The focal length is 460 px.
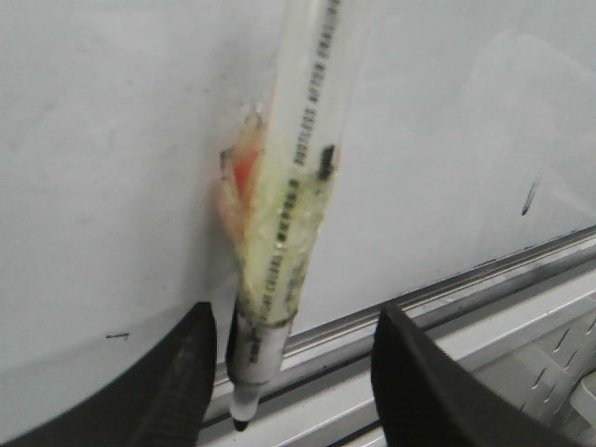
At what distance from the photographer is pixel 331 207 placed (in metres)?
0.134

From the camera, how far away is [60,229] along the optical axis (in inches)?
3.82

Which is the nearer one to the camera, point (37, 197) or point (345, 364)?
point (37, 197)

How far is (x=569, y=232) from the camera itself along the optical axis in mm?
225

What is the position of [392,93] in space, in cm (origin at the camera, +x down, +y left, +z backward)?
(-3.0, -2.5, -12.3)

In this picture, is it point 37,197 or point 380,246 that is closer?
point 37,197

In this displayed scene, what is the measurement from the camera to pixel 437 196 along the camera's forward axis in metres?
0.157

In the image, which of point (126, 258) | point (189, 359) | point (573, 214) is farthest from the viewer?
point (573, 214)

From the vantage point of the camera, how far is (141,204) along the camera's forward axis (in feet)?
0.338

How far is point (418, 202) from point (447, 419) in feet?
0.304

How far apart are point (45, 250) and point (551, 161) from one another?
17.7cm

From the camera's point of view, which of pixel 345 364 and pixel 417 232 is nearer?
pixel 417 232

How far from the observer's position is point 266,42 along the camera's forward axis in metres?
0.098

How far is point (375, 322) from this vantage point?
6.92 inches

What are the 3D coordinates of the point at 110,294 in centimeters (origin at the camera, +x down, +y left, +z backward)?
(2.2, 4.5, -11.1)

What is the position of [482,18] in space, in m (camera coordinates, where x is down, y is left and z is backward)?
(-0.051, -0.050, -0.126)

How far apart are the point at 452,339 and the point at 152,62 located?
0.198 m

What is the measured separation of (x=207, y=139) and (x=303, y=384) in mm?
115

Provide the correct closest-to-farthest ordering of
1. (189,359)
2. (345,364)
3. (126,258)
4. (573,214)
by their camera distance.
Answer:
1. (189,359)
2. (126,258)
3. (345,364)
4. (573,214)

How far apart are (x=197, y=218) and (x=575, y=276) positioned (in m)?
0.255

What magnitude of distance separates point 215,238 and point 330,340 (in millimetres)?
71

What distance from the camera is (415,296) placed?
183mm

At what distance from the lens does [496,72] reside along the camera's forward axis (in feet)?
0.459
